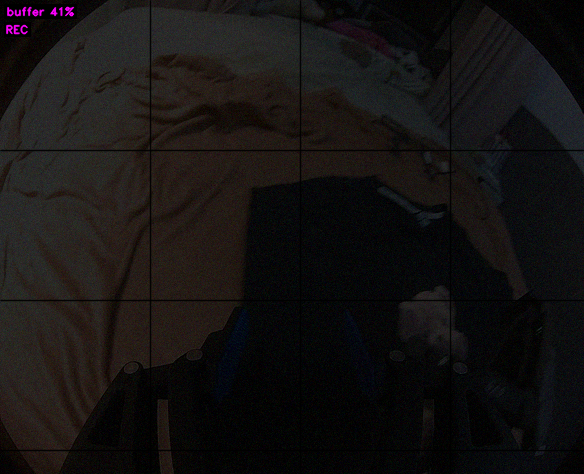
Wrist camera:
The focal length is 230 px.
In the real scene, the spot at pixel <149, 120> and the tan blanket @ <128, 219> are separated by 17cm, point to point.
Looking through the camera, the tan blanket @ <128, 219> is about 19cm away.
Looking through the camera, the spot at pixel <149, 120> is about 23cm away.
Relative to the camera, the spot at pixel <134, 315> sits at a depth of 15cm.
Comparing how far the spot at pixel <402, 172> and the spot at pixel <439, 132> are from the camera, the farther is the spot at pixel <439, 132>.
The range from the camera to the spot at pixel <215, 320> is 18cm.
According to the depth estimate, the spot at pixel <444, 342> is 23cm from the camera.
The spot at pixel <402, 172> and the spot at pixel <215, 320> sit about 37cm from each other.
